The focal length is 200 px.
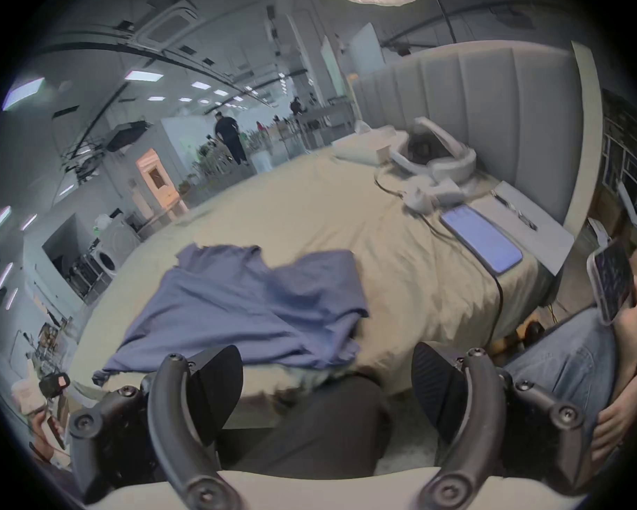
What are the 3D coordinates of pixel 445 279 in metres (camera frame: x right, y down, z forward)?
(0.174, 0.033, 0.237)

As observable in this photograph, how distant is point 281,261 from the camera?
0.377 metres

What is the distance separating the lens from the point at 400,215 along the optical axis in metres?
0.371

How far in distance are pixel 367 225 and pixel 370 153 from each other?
0.363 metres

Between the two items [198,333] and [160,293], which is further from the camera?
[160,293]

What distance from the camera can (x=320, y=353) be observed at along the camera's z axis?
0.217 metres

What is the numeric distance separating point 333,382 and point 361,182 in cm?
49.4

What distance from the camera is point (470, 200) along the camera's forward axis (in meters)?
0.327

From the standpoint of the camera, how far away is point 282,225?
1.585 ft

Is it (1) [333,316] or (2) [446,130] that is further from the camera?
(2) [446,130]

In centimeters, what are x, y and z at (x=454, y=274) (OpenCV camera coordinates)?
(19.2, 2.7, 23.6)

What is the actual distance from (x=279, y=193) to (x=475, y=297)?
2.086 feet

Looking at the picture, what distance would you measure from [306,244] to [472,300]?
0.302 meters

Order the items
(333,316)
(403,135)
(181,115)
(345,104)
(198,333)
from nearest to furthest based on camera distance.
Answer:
(333,316) → (198,333) → (403,135) → (345,104) → (181,115)

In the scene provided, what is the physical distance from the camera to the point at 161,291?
44.4 centimetres

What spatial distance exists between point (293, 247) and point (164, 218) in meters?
6.056

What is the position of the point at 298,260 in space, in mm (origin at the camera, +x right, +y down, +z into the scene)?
(-34, 9, 331)

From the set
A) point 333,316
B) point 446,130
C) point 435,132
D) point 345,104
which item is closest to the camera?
point 333,316

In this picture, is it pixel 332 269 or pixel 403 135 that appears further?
pixel 403 135

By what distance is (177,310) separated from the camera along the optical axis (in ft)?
1.169

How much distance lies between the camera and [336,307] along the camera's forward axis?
0.227m

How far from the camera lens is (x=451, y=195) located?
0.336m

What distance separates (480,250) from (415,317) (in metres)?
0.157
